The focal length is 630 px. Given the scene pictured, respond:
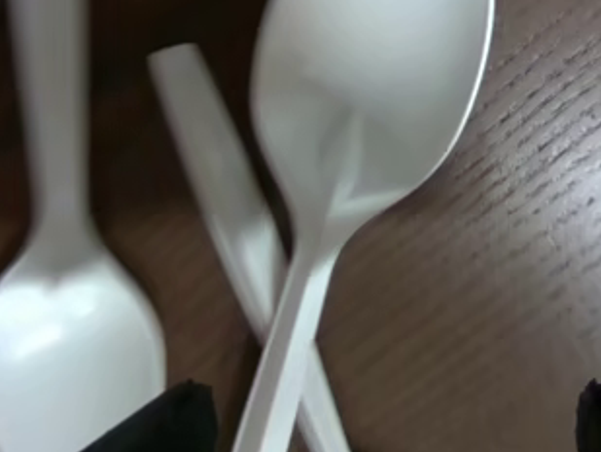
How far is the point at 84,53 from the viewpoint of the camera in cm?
11.7

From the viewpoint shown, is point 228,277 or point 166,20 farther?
point 228,277

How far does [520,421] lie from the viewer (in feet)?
0.485

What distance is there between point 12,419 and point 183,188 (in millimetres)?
61

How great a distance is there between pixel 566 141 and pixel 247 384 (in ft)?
0.286

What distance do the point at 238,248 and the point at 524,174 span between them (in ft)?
0.194

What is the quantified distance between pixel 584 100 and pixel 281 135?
0.058m

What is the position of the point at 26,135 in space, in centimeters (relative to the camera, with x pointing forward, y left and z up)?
(12.5, 5.1, 1.7)

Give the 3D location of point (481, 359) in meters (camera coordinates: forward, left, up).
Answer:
(0.141, -0.041, -0.030)

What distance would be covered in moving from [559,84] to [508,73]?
10 millimetres

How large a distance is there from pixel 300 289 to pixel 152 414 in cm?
4.9

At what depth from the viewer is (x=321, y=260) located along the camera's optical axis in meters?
0.125

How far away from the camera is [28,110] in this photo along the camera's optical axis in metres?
0.123

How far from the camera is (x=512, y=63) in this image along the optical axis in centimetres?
11.1

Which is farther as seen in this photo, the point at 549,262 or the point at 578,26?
the point at 549,262

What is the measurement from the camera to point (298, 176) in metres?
0.117

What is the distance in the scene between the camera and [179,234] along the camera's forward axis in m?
0.132

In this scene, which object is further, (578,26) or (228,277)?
(228,277)

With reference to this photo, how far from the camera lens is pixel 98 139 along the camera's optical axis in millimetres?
124

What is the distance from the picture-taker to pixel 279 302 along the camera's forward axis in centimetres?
13.4

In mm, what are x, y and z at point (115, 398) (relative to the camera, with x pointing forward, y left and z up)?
(141, 38, -36)
